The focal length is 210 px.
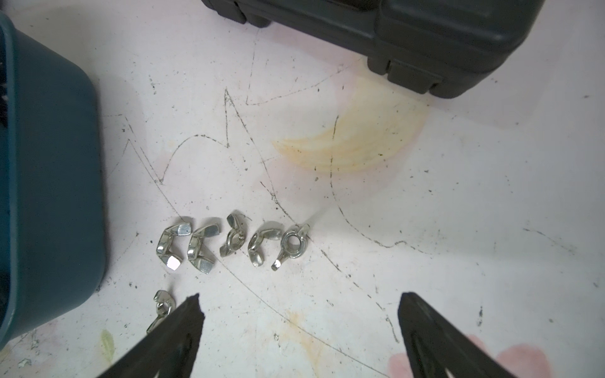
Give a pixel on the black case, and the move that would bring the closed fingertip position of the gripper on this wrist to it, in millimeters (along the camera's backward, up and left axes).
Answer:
(425, 32), offset (-15, 124, -65)

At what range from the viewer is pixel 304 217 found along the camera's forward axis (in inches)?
6.76

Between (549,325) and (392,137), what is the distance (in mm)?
154

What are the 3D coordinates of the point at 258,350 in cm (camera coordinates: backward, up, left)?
(-17.0, -12.4, 3.3)

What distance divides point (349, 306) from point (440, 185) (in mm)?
108

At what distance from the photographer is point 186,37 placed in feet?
0.664

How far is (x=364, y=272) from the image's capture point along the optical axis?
0.161 metres

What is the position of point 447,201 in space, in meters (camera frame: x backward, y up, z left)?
(-0.154, -0.011, -0.108)

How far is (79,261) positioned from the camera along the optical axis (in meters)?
0.170

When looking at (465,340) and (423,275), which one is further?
(423,275)

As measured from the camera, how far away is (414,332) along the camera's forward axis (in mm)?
85

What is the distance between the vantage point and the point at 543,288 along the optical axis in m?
0.141

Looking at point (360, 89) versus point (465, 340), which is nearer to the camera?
point (465, 340)

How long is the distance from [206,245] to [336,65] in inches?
7.11

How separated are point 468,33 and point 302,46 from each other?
120 millimetres

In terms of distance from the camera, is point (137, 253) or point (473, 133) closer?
point (473, 133)

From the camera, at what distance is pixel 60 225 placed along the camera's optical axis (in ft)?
0.525

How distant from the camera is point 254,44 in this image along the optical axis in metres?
0.190
